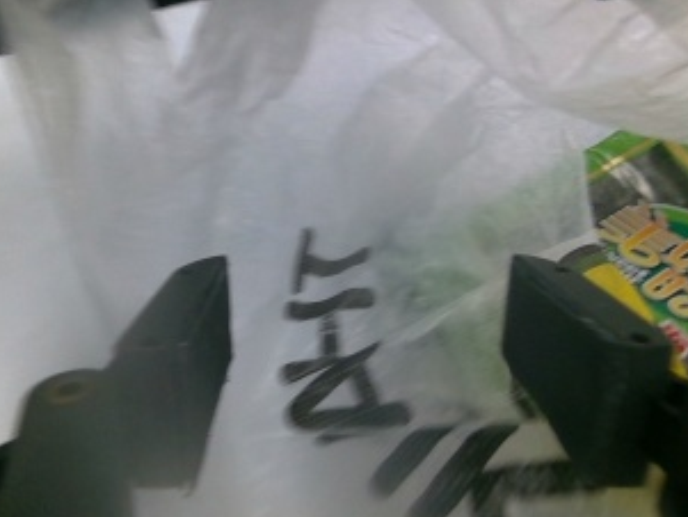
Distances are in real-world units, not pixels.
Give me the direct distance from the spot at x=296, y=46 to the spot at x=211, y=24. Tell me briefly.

Estimated: 5.3 centimetres.

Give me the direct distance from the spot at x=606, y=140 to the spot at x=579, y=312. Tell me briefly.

Estimated: 15.2 centimetres.

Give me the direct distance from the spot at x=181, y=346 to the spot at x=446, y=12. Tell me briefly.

Estimated: 26.0 centimetres.

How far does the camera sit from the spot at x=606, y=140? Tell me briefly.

Close to 20.2 centimetres.

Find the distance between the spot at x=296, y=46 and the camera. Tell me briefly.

Somewhere near 25.8 centimetres.

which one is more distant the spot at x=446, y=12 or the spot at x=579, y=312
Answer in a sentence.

It would be the spot at x=446, y=12.

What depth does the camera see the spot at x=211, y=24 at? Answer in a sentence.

It's 27.0 centimetres away.

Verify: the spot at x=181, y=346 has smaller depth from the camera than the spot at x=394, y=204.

yes

